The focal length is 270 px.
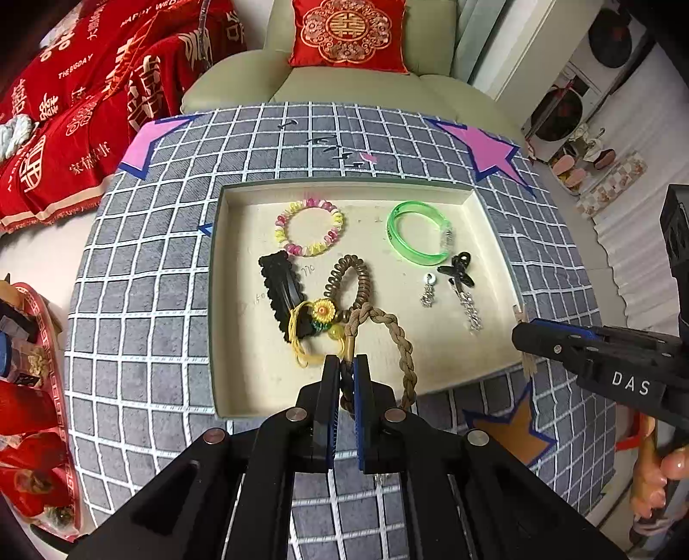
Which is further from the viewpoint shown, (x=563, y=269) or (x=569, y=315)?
(x=563, y=269)

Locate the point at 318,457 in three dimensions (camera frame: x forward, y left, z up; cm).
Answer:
(6.2, 0.8, -4.4)

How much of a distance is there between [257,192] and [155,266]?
0.131 metres

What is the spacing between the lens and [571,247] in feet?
1.144

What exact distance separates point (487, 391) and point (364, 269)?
0.175 meters

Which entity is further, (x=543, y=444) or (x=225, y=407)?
(x=543, y=444)

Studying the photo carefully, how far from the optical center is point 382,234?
270 mm

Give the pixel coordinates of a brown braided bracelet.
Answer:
[398, 340]

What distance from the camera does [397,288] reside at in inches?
9.82

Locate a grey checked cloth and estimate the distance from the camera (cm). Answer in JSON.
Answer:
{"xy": [150, 301], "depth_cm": 20.5}

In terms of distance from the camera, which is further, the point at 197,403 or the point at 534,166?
the point at 534,166

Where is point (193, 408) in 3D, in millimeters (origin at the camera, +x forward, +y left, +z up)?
(182, 130, -95)

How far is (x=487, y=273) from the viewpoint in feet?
0.919

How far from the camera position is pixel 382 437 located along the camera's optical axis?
0.226 ft

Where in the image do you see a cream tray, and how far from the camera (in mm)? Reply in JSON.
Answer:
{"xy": [241, 267], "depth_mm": 231}

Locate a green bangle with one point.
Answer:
(415, 232)

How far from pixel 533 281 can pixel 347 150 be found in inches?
11.97

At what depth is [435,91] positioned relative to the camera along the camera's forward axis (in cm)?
67.7

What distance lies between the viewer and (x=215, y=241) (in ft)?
0.684

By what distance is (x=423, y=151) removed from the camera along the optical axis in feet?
1.133

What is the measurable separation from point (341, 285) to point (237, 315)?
3.77 inches

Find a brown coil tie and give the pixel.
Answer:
(351, 275)

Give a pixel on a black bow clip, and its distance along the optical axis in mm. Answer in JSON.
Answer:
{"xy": [458, 269], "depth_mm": 253}
